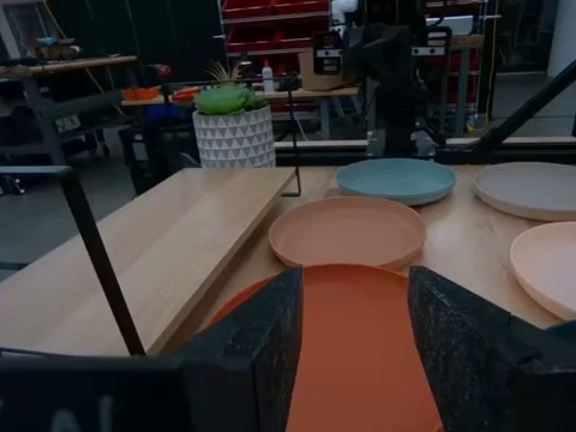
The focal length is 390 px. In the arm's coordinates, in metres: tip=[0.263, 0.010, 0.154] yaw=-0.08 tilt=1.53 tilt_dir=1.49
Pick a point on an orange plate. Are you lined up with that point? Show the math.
Orange plate: pixel (353, 348)
Spot straight below the gripper: below the picture
Offset right in the picture ≈ 0.004 m
Offset up in the picture ≈ 0.152 m
Picture right, in the arm's axes = (cos(yaw), sin(yaw)) = (cos(-0.08), sin(-0.08)) = (0.997, -0.080)
Picture up, in the arm's axes = (-sin(yaw), cos(yaw)) = (0.080, 0.997)
Move = offset right × picture right + offset up × picture up = 0.004 × (0.997, -0.080) + 0.152 × (0.080, 0.997) = (0.016, 0.151) m
New position = tip + move = (0.263, 0.010) + (0.016, 0.151) = (0.279, 0.161) m
Length of the move = √(0.016² + 0.151²) = 0.152 m
Lined up (within 0.02 m)? 0.152 ≥ 0.02, so no
